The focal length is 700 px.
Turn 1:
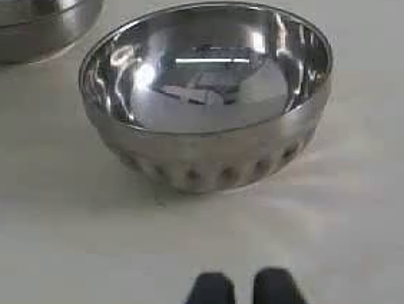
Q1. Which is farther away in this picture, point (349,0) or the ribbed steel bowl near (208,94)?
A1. Point (349,0)

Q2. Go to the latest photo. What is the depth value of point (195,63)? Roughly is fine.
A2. Approx. 17 inches

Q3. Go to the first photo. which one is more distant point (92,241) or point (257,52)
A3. Point (257,52)

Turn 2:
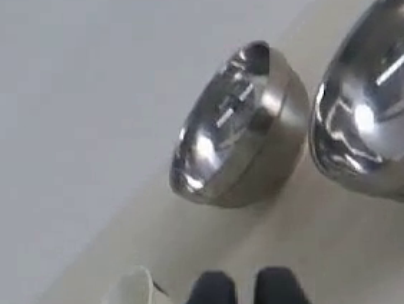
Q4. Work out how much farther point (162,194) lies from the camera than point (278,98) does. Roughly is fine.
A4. Approx. 10 inches

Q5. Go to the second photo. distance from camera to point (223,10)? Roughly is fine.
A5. Approx. 28 inches

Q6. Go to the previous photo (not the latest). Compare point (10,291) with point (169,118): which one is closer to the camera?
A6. Point (10,291)

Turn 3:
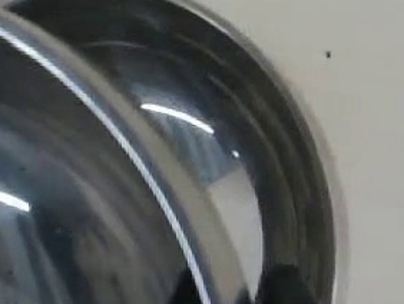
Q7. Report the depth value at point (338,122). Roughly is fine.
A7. Approx. 9 inches

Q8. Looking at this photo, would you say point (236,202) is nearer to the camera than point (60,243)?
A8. No

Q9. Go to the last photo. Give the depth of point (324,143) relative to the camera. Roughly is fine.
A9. Approx. 9 inches

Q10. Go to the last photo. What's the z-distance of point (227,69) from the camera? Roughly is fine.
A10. Approx. 9 inches

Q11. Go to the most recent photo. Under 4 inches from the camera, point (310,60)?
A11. No

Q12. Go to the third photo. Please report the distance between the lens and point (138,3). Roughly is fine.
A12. Approx. 10 inches

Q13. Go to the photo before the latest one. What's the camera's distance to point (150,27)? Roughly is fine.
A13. Approx. 28 inches

